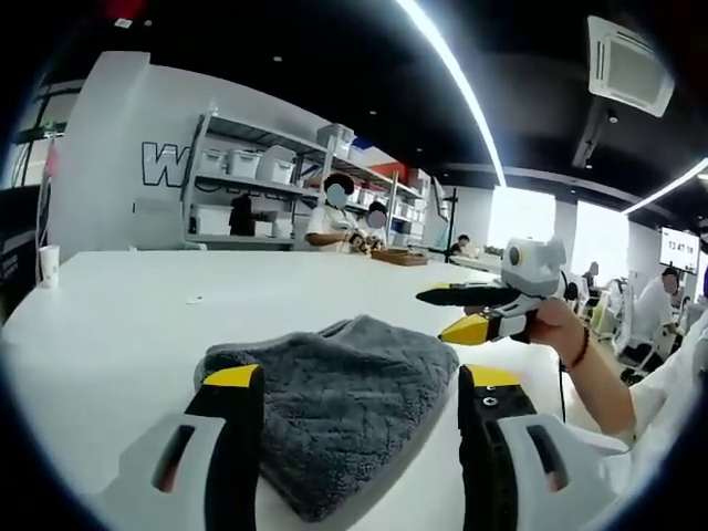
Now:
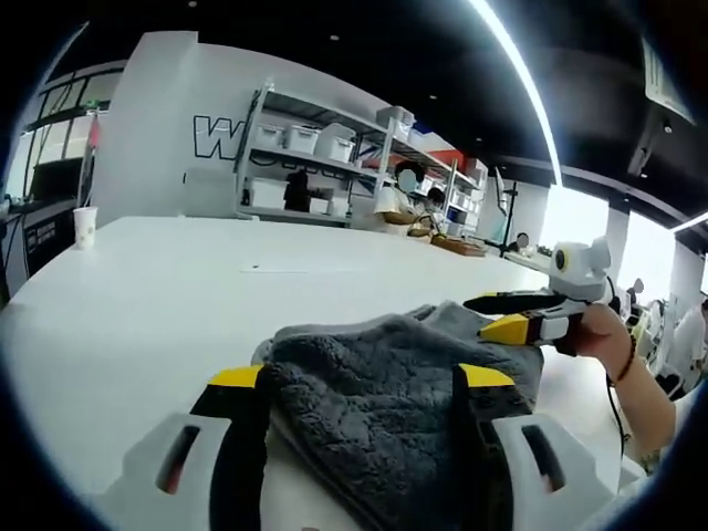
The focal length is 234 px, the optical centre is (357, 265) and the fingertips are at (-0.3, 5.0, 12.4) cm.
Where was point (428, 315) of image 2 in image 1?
[342, 329]
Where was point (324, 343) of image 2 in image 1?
[238, 356]
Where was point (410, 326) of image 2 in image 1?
[311, 341]
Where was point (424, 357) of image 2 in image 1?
[321, 364]
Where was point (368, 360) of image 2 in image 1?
[275, 367]
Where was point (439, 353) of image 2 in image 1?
[334, 360]
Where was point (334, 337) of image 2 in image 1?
[246, 352]
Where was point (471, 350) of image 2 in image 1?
[363, 356]
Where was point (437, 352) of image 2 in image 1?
[332, 360]
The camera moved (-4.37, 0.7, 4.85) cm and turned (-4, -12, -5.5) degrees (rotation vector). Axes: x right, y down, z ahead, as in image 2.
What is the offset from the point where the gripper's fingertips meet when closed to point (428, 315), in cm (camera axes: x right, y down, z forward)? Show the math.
Same point in image 1: (342, 329)
Lens distortion: too large to triangulate
Depth by eye ≈ 24.9 cm
Right of the camera ≈ 7.9 cm
Down from the camera ≈ 5.6 cm
Offset = (right, down, depth) − fingertips = (7.9, 5.6, 24.9) − (-0.3, 5.0, 12.4) = (8.2, 0.6, 12.5) cm
Between the fingers? no
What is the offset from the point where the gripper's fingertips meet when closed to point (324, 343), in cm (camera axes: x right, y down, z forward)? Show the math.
Same point in image 1: (238, 356)
Lens distortion: too large to triangulate
Depth by eye ≈ 12.5 cm
Right of the camera ≈ -1.9 cm
Down from the camera ≈ 4.4 cm
Offset = (right, down, depth) − fingertips = (-1.9, 4.4, 12.5) − (-0.3, 5.0, 12.4) = (-1.6, -0.6, 0.1) cm
Between the fingers? yes
